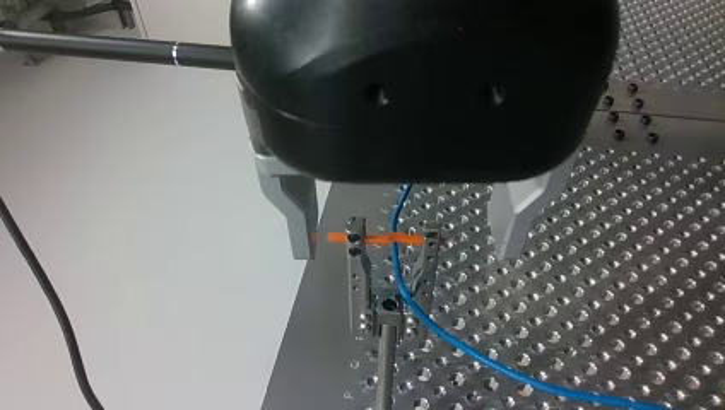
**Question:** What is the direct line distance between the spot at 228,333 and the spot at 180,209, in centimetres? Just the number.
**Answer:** 47.9

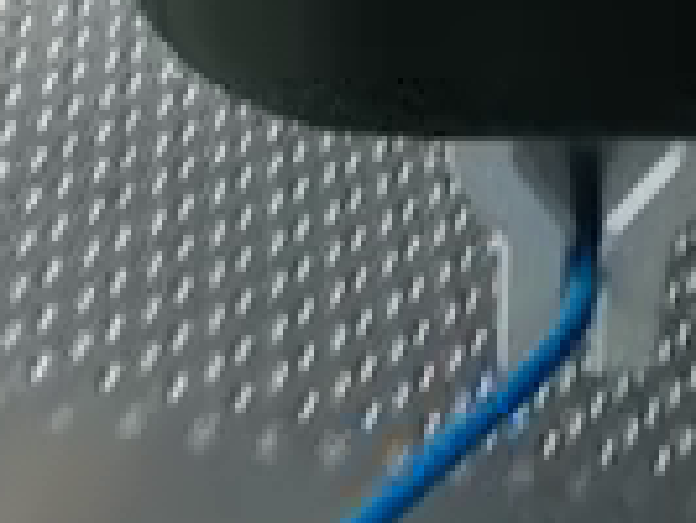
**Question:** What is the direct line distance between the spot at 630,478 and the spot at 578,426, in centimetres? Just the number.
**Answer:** 2.4

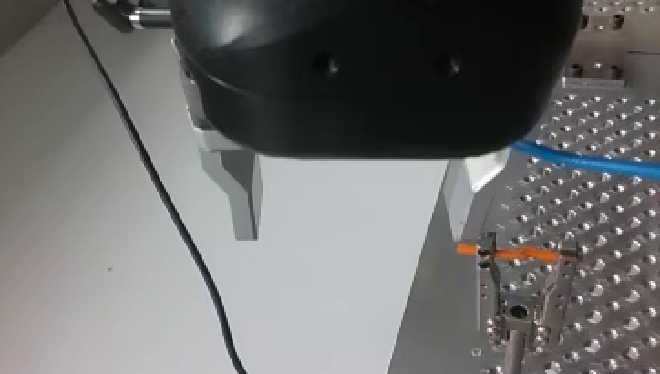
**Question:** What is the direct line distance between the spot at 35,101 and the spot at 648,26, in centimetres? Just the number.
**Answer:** 203.8

